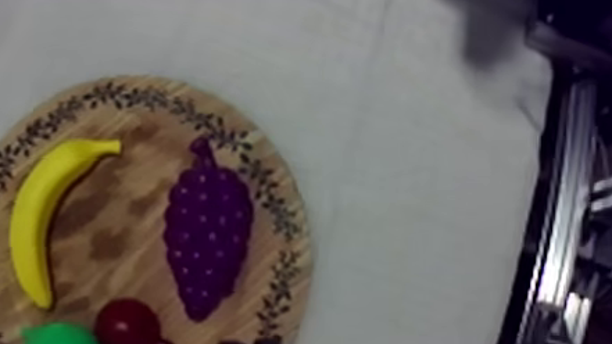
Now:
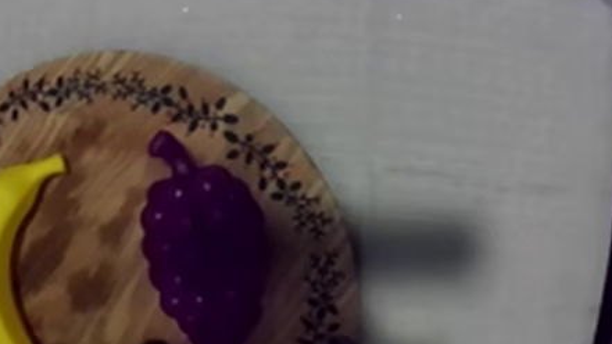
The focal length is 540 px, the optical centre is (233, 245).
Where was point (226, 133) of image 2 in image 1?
[242, 155]
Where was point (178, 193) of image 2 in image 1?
[202, 178]
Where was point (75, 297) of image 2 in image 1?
[95, 248]
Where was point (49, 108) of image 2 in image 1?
[121, 107]
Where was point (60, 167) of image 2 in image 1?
[117, 149]
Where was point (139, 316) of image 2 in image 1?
[140, 274]
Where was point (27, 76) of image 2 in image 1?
[111, 80]
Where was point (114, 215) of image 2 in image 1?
[144, 195]
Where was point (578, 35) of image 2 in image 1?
[507, 143]
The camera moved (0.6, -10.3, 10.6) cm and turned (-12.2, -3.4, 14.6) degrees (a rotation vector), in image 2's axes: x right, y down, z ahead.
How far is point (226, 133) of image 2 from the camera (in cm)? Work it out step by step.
Match in image 1: (242, 155)
Lens distortion: small
Corrected for the turn = (242, 155) rotated by (12.2, 3.4, -14.6) degrees = (236, 28)
Shift in y = 28 - 133 = -105 px
Pixels from centre = 28 - 245 = -217 px
Depth = (focal length × move down - pixels from centre × move ahead) / shift = (540 × (-10.3) - (-217) × 10.6) / (-105) = (-5562 - (-2300.2)) / (-105) = -3261.8 / (-105) = 31.1 cm
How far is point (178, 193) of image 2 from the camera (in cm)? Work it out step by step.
Match in image 1: (202, 178)
Lens distortion: small
Corrected for the turn = (202, 178) rotated by (12.2, 3.4, -14.6) degrees = (201, 64)
Shift in y = 64 - 193 = -129 px
Pixels from centre = 64 - 245 = -181 px
Depth = (focal length × move down - pixels from centre × move ahead) / shift = (540 × (-10.3) - (-181) × 10.6) / (-129) = (-5562 - (-1918.6)) / (-129) = -3643.4 / (-129) = 28.2 cm
